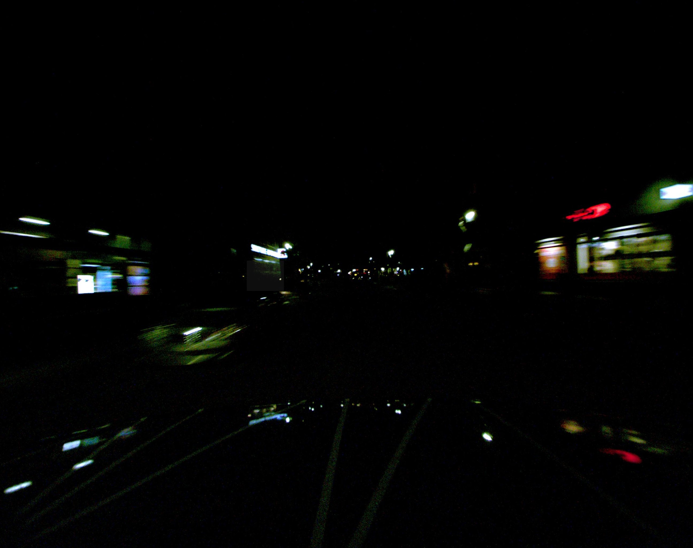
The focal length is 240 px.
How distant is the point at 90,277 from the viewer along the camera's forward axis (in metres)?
8.28

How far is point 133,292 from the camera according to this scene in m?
8.46

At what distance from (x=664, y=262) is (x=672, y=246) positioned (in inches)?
56.2

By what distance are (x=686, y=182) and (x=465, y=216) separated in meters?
11.6

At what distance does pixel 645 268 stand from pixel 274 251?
24.6 m

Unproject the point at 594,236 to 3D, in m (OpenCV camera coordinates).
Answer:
(7.05, -1.15, 6.97)

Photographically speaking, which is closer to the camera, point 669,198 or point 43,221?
point 43,221

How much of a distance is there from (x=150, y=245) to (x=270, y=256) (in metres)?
13.7

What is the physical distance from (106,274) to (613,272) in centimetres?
2076

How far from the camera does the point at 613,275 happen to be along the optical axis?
11.4 meters

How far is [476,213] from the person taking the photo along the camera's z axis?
20.7 meters

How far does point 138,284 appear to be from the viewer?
28.9ft

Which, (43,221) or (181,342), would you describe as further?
(43,221)

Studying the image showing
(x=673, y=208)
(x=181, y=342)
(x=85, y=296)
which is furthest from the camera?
(x=673, y=208)

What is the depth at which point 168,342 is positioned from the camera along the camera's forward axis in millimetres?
4006

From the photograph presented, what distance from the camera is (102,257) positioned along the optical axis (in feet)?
24.0

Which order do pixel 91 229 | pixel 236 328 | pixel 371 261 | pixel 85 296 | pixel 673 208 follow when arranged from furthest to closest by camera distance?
pixel 371 261
pixel 673 208
pixel 85 296
pixel 91 229
pixel 236 328

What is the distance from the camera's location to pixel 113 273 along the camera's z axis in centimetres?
772

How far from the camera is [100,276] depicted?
23.8ft

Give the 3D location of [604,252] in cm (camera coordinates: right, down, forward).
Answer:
(1293, -122, 1228)

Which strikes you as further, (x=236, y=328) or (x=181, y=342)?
(x=236, y=328)

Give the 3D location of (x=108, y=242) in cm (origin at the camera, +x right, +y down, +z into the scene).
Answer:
(-877, -127, 894)

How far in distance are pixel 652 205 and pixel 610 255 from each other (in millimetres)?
2944
